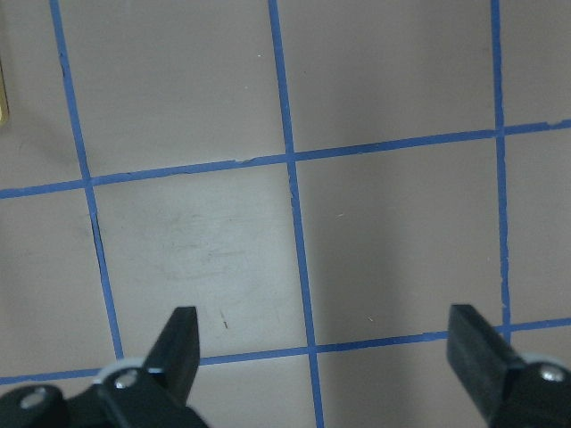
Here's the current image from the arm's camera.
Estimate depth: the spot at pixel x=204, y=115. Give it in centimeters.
47.0 centimeters
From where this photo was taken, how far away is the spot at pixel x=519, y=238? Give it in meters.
0.489 meters
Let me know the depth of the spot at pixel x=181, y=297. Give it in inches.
19.9 inches
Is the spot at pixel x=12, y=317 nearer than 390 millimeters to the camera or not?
No
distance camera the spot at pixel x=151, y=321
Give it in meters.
0.511 meters
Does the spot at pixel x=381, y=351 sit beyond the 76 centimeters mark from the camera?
No
